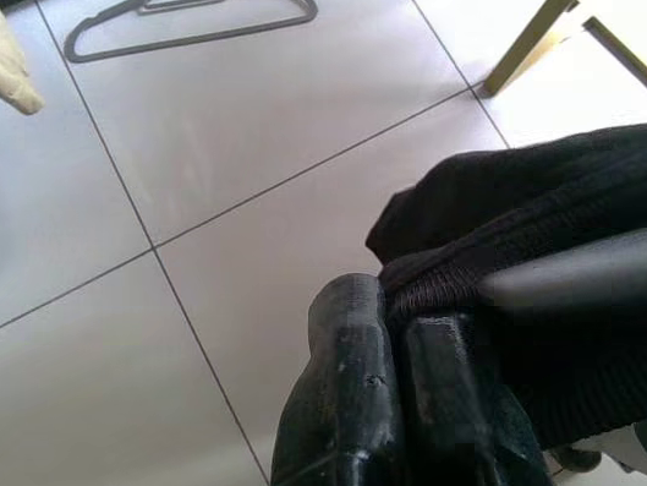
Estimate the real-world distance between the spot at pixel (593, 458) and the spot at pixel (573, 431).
71.0 centimetres.
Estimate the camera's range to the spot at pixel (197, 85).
79.7 centimetres.
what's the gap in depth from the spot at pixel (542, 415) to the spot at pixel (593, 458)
57.0 centimetres.
